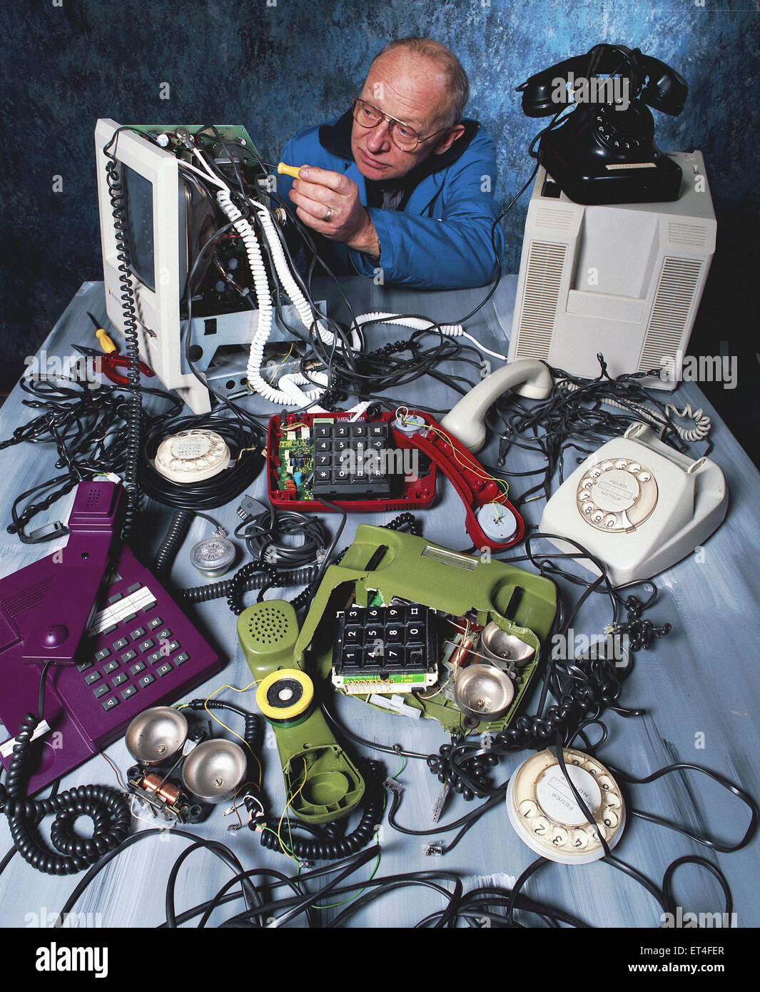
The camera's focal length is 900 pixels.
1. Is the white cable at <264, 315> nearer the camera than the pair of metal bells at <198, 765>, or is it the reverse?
pair of metal bells
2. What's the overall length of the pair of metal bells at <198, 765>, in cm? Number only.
10.6
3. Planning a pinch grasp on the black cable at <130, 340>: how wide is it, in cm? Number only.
1.3
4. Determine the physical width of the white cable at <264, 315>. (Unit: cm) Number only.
1.4
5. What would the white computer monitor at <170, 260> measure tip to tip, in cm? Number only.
32.0
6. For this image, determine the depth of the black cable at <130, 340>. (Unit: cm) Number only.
105.2
